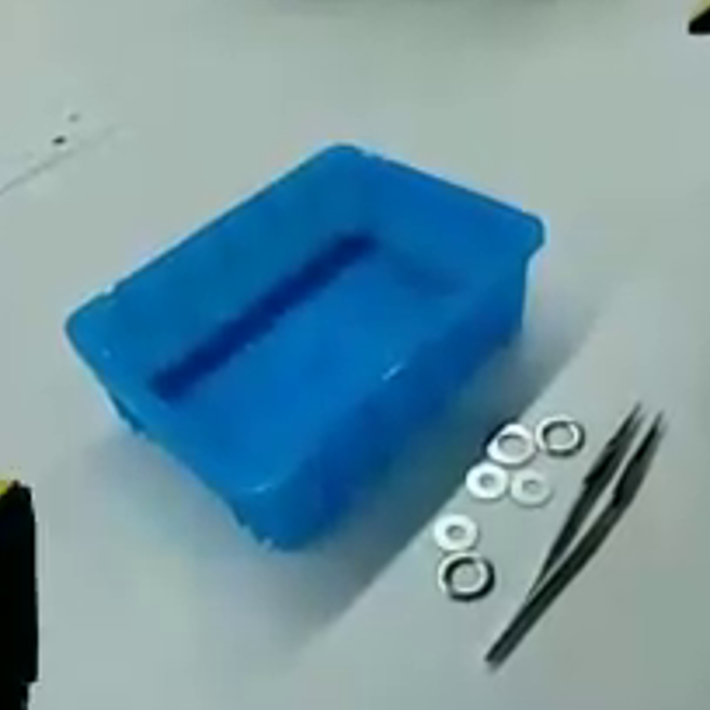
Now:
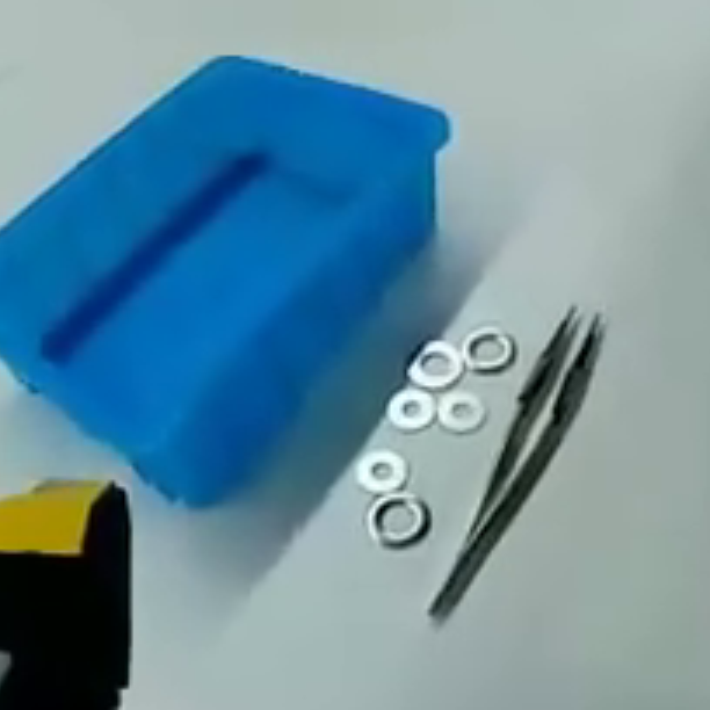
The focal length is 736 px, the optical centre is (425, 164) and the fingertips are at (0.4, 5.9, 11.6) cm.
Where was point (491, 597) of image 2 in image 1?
[545, 651]
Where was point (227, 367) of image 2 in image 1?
[337, 428]
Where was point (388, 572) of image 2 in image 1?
[452, 622]
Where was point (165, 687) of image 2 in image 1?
[232, 708]
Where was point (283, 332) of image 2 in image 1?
[382, 401]
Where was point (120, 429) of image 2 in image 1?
[223, 473]
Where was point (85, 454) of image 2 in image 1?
[185, 493]
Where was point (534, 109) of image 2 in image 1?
[620, 215]
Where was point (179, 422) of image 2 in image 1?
[280, 472]
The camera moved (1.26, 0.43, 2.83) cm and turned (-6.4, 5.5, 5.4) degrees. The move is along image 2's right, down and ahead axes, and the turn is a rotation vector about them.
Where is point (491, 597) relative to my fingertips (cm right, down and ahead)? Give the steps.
In image 1: (545, 651)
Lens distortion: too large to triangulate
Depth ≈ 18.4 cm
Right of the camera ≈ 1.9 cm
Down from the camera ≈ 12.4 cm
From the fingertips = (right, down, depth) - fingertips = (1.9, 12.4, 18.4) - (0.4, 5.9, 11.6) = (1.5, 6.5, 6.8) cm
Would closing now pinch that exact spot? no
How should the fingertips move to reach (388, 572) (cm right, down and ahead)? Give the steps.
In image 1: (452, 622)
Lens distortion: too large to triangulate
Depth ≈ 19.2 cm
Right of the camera ≈ -1.1 cm
Down from the camera ≈ 12.0 cm
From the fingertips = (right, down, depth) - fingertips = (-1.1, 12.0, 19.2) - (0.4, 5.9, 11.6) = (-1.5, 6.1, 7.6) cm
Would closing now pinch that exact spot? no
